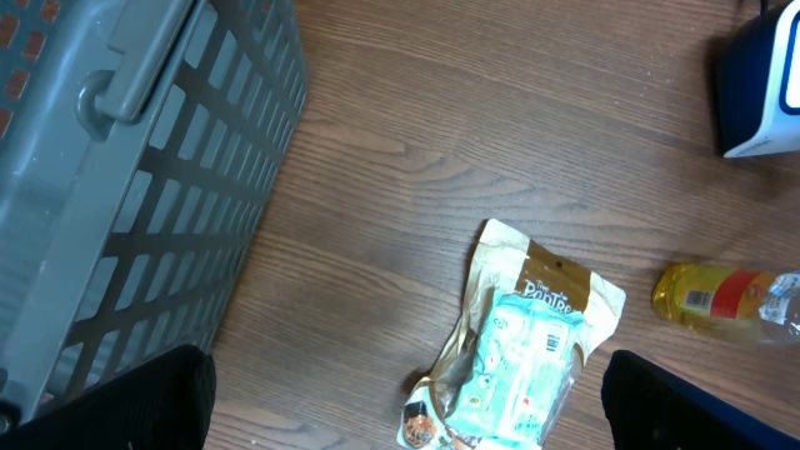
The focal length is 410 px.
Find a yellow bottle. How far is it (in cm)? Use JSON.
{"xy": [734, 304], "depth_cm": 30.9}
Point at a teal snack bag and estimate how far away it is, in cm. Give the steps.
Pixel: (543, 306)
Edge pixels: (453, 335), (571, 387)
Span in pixels = √((571 − 453)² + (387 − 335)²) = 129 px
Actual span ≈ 11.0 cm
Distance = focal length × actual span ÷ span in pixels = 410 × 11.0 ÷ 129 = 35.0 cm
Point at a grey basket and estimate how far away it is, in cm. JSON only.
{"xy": [88, 214], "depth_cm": 13.9}
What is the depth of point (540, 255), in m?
0.378
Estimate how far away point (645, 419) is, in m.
0.080
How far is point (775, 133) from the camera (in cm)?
34.5
